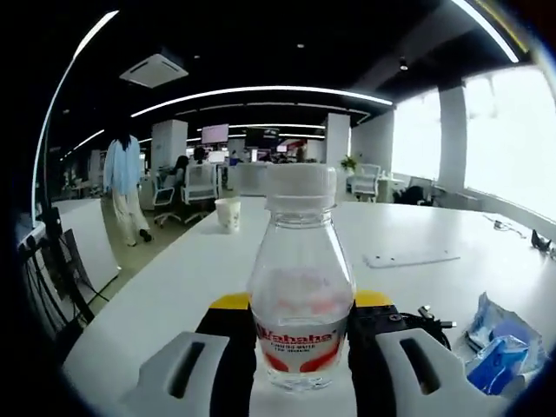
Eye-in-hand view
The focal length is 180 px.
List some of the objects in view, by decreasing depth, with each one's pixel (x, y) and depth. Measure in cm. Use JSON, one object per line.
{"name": "green potted plant", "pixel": [348, 164], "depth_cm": 335.8}
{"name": "office chair", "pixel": [365, 182], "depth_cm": 300.9}
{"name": "monitor", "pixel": [261, 138], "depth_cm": 296.7}
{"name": "monitor", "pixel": [215, 155], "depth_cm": 292.1}
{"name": "monitor", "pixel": [216, 134], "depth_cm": 281.2}
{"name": "office chair", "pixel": [201, 180], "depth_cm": 233.7}
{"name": "office chair", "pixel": [163, 197], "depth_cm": 220.1}
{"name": "white paper cup", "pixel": [228, 209], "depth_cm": 44.3}

